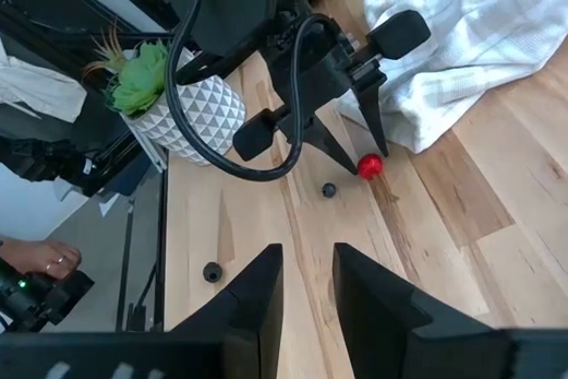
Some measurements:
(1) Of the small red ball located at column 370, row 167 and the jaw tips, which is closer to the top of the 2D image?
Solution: The small red ball located at column 370, row 167.
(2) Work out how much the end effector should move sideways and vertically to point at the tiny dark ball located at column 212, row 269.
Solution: Left 9 cm, down 18 cm.
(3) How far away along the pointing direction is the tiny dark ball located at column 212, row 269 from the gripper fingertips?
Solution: Roughly 27 cm.
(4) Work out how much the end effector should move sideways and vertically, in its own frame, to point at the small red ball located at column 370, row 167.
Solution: Right 8 cm, down 4 cm.
